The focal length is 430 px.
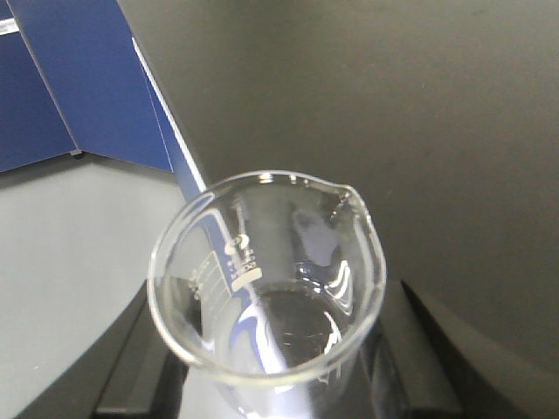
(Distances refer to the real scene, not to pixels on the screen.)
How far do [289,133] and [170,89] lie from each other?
0.14 meters

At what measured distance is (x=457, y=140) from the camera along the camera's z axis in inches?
15.58

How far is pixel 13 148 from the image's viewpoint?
1.40m

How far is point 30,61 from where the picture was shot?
1269 mm

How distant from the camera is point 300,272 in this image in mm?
129

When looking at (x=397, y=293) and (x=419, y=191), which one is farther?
(x=419, y=191)

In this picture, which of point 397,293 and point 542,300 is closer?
point 397,293

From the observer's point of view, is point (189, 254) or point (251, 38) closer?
point (189, 254)

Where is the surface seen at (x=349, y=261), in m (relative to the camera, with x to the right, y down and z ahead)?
(0.019, 0.018, 0.116)

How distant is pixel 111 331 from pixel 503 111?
0.44 metres

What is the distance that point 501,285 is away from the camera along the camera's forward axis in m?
0.30

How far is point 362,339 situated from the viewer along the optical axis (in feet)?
0.29

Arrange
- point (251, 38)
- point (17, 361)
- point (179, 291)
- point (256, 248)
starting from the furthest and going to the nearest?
point (17, 361), point (251, 38), point (256, 248), point (179, 291)

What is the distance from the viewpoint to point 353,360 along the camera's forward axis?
9.3 centimetres

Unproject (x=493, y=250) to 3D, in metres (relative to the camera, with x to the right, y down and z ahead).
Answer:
(0.156, 0.040, 0.315)

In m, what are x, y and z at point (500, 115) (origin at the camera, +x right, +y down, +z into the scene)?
(0.215, -0.077, 0.421)

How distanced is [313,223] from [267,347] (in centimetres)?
4.1

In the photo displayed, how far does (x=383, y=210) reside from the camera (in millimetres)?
342

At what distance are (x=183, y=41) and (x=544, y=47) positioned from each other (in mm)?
425

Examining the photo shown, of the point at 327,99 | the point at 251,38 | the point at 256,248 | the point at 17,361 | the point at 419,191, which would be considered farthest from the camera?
the point at 17,361

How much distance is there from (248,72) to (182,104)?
87mm

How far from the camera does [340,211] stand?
0.398 feet

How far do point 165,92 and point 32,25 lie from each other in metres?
0.98
